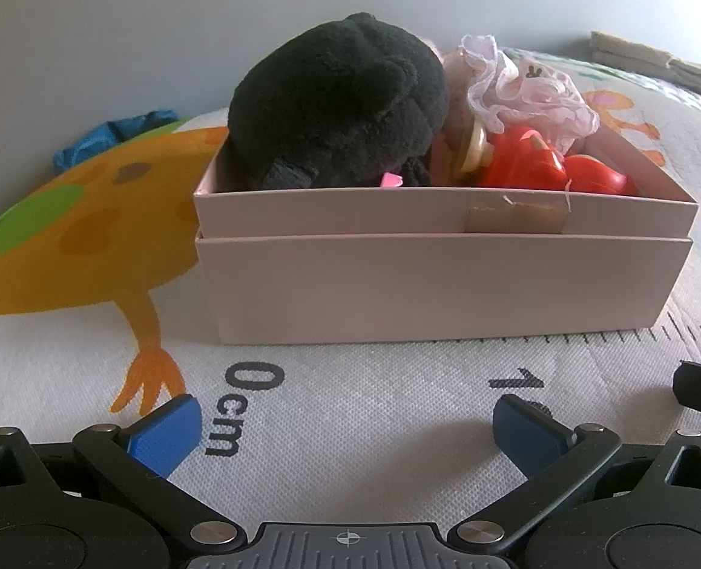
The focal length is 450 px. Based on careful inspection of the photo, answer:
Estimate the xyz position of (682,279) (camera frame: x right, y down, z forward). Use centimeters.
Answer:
(19.7, -0.4, 21.6)

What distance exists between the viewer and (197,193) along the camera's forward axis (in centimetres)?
13.8

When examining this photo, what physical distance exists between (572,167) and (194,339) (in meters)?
0.177

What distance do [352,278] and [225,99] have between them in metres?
1.004

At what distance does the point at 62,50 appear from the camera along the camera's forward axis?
2.739 ft

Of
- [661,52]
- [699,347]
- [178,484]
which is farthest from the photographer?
[661,52]

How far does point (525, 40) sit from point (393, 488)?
1171 mm

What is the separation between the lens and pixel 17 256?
0.769ft

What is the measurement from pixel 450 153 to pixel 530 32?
1.054 m

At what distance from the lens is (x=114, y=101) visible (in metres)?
0.953

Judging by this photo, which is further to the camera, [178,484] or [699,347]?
[699,347]

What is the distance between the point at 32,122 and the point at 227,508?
124.3 centimetres

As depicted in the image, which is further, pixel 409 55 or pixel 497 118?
pixel 497 118

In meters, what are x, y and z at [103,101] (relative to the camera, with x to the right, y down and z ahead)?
(-0.616, -0.460, 0.947)

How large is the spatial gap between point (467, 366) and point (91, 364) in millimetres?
155

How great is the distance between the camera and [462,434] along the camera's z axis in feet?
0.484

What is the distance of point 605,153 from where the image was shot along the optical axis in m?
0.201

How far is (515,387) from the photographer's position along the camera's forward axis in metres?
0.162

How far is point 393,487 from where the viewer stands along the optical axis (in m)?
0.133

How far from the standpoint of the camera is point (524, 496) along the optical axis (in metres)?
0.067

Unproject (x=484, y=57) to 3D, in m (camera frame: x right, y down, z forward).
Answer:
(0.058, -0.098, 0.172)

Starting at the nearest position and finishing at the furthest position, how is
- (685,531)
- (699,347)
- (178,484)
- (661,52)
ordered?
(685,531) → (178,484) → (699,347) → (661,52)

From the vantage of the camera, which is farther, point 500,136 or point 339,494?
point 500,136
